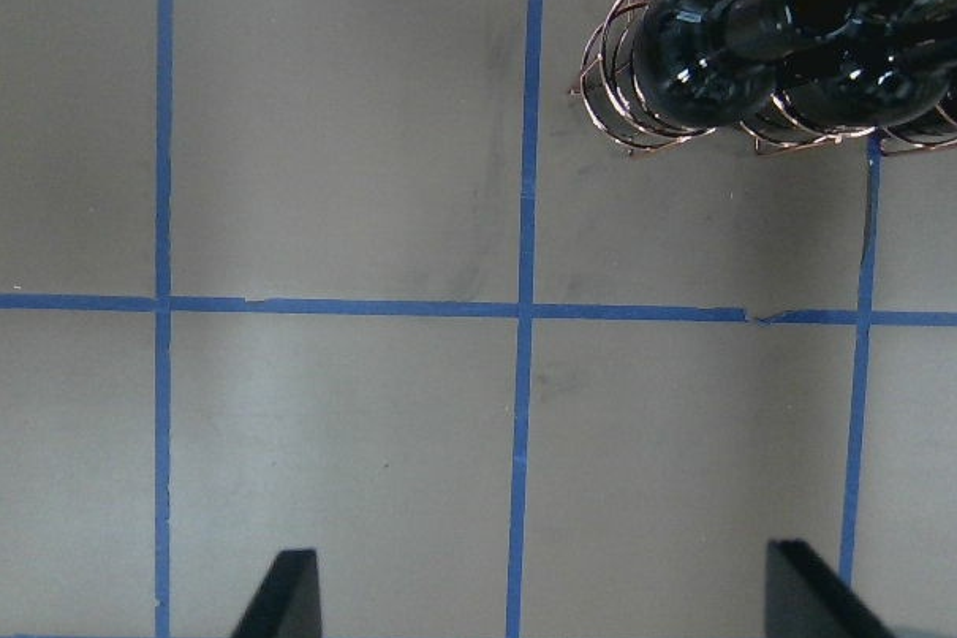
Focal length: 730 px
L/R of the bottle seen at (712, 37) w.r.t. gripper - Right.
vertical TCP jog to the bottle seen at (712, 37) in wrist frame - 0.152 meters up.
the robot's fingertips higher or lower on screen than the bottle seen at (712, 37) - Lower.
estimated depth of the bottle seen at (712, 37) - 0.311 meters.
